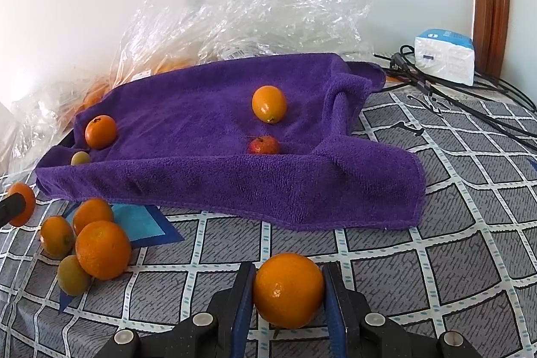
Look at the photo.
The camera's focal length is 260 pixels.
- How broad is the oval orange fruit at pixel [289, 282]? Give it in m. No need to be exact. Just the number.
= 0.03
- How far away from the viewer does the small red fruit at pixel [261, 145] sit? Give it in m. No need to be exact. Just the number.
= 0.18
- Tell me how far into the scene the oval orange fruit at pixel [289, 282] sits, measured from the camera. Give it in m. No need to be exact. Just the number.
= 0.10
